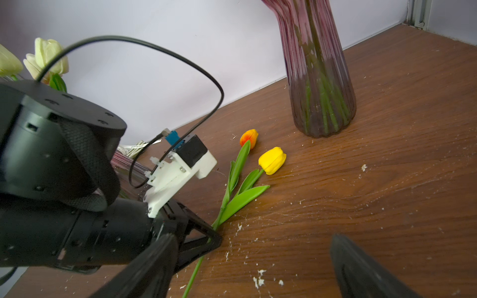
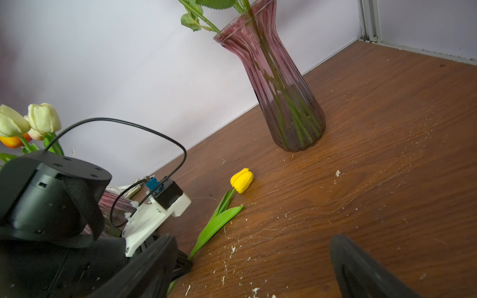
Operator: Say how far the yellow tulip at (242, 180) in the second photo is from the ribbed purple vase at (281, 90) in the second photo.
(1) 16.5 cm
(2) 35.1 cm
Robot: (1) 16.5 cm
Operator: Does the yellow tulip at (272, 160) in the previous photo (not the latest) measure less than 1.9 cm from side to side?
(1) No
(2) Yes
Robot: (1) No
